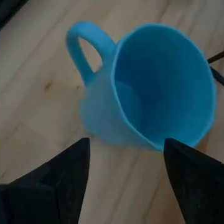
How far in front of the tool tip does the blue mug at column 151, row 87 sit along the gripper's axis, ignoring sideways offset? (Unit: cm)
9.3
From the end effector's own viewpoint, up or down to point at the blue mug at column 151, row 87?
up
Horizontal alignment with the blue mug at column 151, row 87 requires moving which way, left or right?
right
